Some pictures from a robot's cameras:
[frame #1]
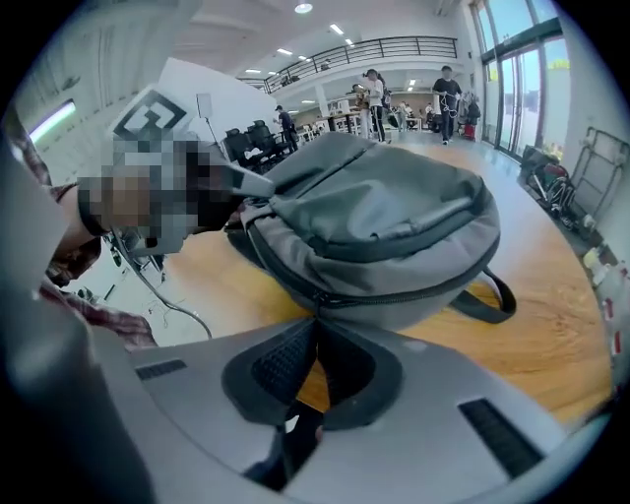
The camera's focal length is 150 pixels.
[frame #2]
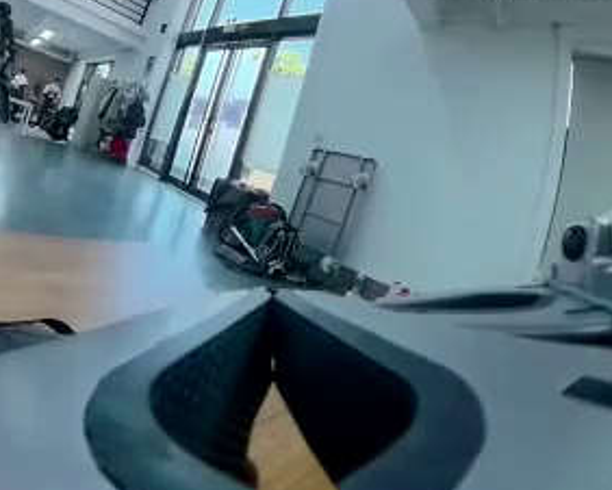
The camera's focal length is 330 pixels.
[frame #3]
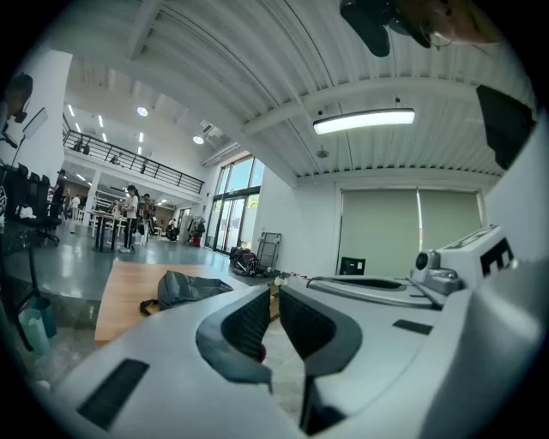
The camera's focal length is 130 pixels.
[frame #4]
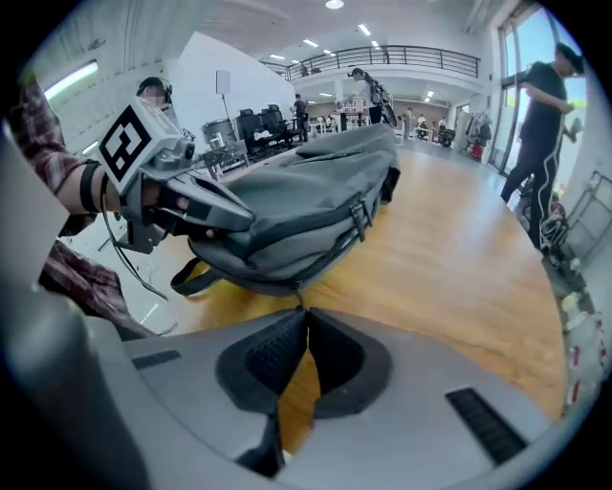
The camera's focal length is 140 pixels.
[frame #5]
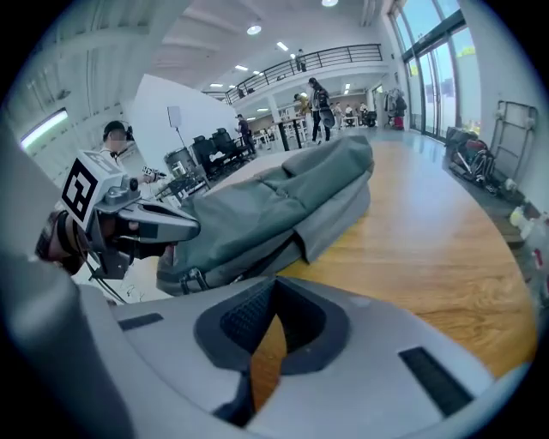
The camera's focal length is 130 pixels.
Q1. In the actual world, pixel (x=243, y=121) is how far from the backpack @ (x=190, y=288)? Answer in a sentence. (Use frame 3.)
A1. The backpack @ (x=190, y=288) lies at a distance from pixel (x=243, y=121) of about 2.25 m.

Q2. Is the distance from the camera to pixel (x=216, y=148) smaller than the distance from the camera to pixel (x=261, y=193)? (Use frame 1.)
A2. no

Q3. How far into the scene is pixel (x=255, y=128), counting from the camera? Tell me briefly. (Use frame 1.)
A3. The z-distance from the camera to pixel (x=255, y=128) is 2.70 m.

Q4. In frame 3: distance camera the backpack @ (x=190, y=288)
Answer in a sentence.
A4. The picture puts the backpack @ (x=190, y=288) at a depth of 0.65 m.

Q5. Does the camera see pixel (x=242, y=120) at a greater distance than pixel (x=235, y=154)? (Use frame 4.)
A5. yes

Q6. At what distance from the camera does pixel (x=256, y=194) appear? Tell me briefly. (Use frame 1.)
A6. The camera sees pixel (x=256, y=194) at a depth of 0.17 m.

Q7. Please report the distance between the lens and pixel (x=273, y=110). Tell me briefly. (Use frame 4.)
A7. The distance from the camera to pixel (x=273, y=110) is 2.63 m.

